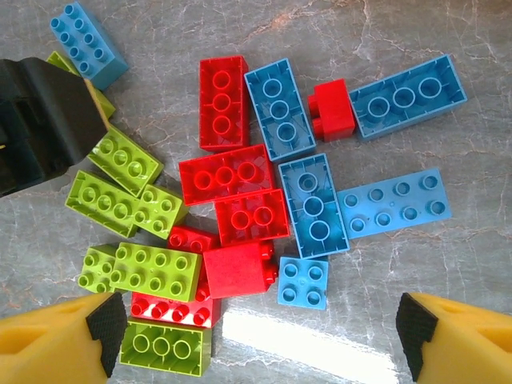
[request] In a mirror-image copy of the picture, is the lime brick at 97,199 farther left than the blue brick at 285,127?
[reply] no
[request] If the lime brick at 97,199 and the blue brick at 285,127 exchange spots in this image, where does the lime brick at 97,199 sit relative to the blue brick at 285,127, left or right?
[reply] right
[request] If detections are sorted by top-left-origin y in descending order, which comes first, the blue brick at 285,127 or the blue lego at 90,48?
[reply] the blue brick
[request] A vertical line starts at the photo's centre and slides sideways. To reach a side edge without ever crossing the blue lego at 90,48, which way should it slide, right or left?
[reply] right
